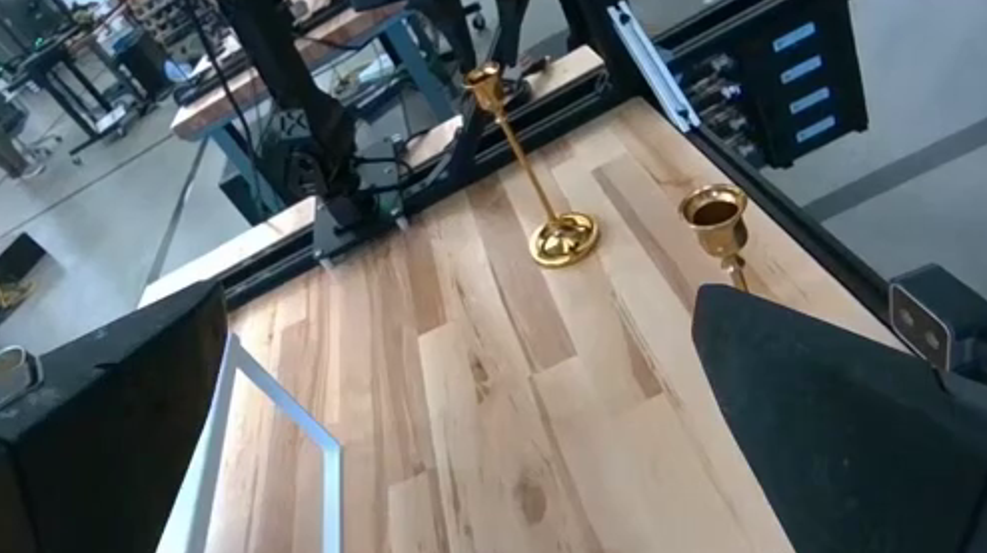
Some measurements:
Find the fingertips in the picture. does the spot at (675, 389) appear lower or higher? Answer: Lower.
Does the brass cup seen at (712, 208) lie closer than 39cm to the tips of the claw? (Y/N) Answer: Y.
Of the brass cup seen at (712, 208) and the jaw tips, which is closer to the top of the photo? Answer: The brass cup seen at (712, 208).
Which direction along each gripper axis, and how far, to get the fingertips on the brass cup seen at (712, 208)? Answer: 14.4cm right, 5.9cm down, 22.2cm forward.
